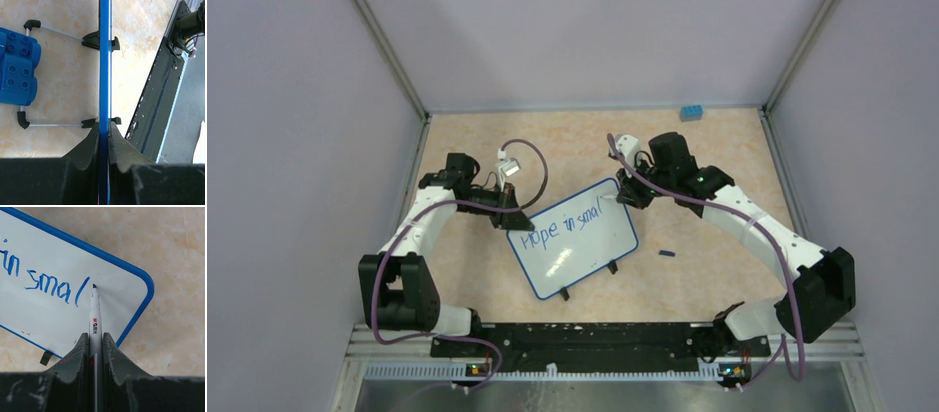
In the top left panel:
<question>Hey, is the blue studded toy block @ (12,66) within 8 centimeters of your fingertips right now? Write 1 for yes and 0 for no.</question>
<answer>0</answer>
